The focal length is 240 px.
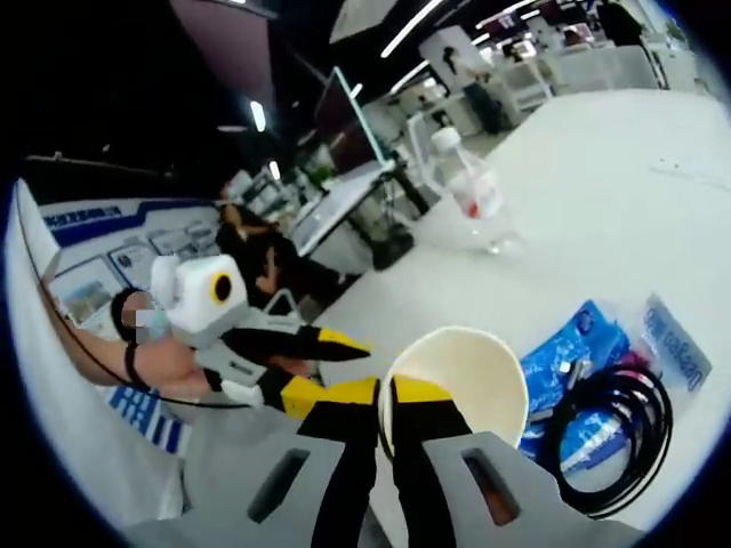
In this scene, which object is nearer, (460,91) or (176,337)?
(176,337)

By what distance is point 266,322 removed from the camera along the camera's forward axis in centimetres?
21.0

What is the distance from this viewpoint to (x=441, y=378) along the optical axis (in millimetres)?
107

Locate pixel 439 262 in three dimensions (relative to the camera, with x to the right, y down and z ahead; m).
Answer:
(0.100, -0.009, 0.380)

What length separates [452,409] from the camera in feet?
0.230

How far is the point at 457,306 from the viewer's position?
0.940 ft

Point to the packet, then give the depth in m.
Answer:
[552,362], 0.141 m

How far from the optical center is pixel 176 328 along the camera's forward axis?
0.143 m

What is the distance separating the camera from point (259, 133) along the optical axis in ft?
11.561

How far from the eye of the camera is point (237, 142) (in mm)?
3461

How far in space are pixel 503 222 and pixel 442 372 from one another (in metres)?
0.237

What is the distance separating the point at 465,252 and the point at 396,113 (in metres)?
4.759

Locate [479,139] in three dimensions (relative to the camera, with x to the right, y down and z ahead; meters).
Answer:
(1.563, -1.955, 3.107)

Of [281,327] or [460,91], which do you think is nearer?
[281,327]

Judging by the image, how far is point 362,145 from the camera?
47.0 cm

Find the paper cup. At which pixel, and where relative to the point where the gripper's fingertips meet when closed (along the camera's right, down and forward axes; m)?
(457, 383), offset (0.029, 0.002, -0.022)

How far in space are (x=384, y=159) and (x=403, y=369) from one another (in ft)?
1.426

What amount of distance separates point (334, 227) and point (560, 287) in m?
0.372

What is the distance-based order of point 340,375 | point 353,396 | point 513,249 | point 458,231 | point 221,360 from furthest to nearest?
1. point 458,231
2. point 340,375
3. point 513,249
4. point 221,360
5. point 353,396
